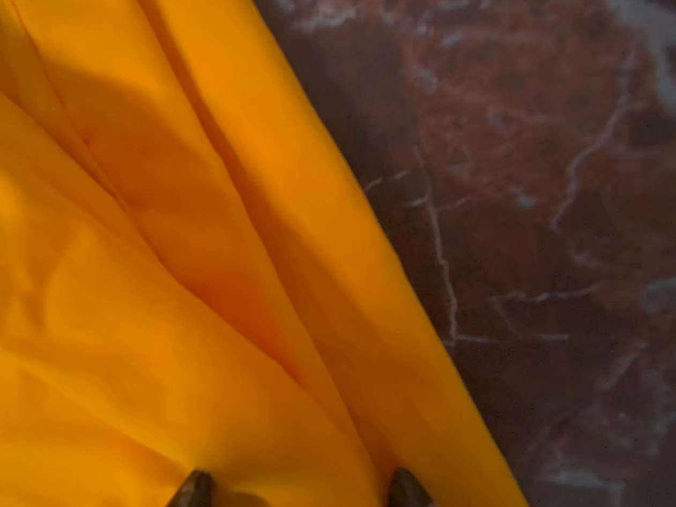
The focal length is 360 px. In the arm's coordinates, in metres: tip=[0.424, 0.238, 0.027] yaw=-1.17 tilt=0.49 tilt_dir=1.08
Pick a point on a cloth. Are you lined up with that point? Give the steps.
Cloth: pixel (24, 206)
Going straight down, the gripper lands at: (291, 486)
Error right in the image ~ -0.058 m
Error up in the image ~ 0.067 m
Image right, in the arm's axes = (cos(yaw), sin(yaw)) = (cos(-1.17), sin(-1.17)) = (0.390, -0.921)
Image up, in the arm's axes = (-sin(yaw), cos(yaw)) = (0.921, 0.390)
Move = error right * image right + error up * image up = -0.058 * (0.390, -0.921) + 0.067 * (0.921, 0.390) = (0.039, 0.080) m
Target = tip + move = (0.424, 0.238) + (0.039, 0.080) = (0.463, 0.318) m
Distance to move = sqrt(0.039**2 + 0.080**2) = 0.089 m
Lined up (within 0.02 m)? 0.089 >= 0.02, so no
